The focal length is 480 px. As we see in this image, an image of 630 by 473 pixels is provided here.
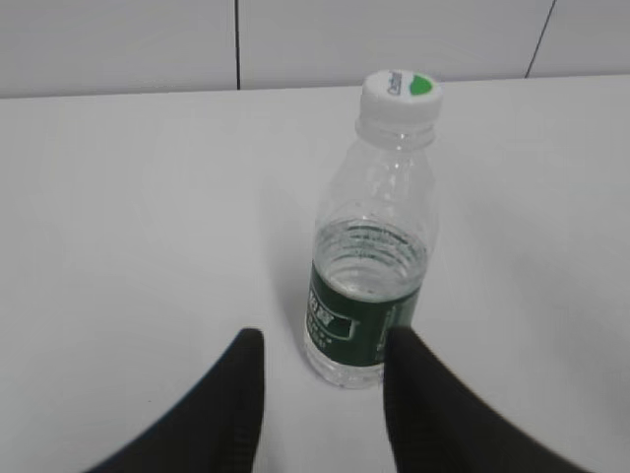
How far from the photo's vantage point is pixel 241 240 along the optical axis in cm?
36.5

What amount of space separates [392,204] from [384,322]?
0.06 meters

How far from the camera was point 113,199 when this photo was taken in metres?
0.39

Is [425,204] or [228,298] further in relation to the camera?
[425,204]

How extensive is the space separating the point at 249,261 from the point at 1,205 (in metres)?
0.20

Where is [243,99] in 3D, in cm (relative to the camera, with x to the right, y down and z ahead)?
(-8.1, -13.8, 55.1)

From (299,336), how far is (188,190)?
0.577ft

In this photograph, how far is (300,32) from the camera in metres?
0.55

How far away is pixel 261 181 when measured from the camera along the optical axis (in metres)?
0.43

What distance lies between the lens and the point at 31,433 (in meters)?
0.24

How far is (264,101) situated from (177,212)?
217mm

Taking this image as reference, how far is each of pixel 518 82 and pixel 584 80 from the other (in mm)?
101

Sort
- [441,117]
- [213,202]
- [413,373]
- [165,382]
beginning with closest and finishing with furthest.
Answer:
[413,373]
[165,382]
[213,202]
[441,117]

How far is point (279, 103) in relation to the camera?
1.800ft

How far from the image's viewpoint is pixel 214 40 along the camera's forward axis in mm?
534

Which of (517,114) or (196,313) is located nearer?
(196,313)

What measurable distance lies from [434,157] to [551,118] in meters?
0.19

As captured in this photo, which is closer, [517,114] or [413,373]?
[413,373]

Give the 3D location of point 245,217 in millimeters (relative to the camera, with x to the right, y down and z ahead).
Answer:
(-56, -2, 387)

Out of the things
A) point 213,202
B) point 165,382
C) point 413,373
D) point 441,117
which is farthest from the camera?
point 441,117

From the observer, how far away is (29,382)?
0.866ft

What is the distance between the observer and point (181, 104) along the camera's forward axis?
0.53m

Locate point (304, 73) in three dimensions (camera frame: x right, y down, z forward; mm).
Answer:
(-13, -178, 587)
